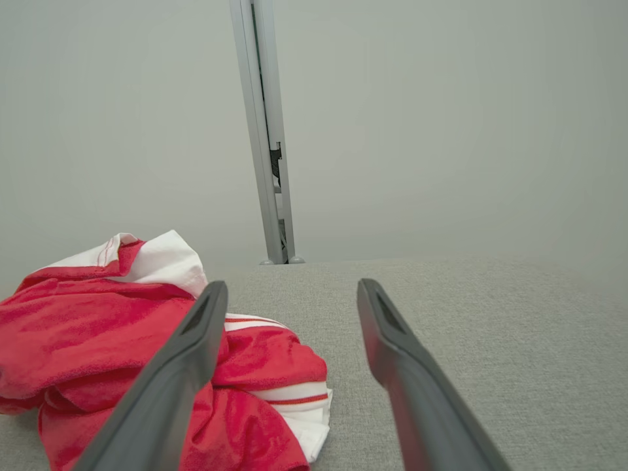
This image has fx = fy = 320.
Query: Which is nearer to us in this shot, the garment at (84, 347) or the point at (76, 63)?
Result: garment at (84, 347)
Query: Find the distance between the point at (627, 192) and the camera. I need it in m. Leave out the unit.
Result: 0.703
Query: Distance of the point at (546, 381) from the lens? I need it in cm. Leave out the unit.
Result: 24.5
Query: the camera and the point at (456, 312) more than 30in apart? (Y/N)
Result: N
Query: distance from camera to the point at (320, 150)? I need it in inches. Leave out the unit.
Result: 26.6
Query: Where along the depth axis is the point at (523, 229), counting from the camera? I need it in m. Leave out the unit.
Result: 0.739
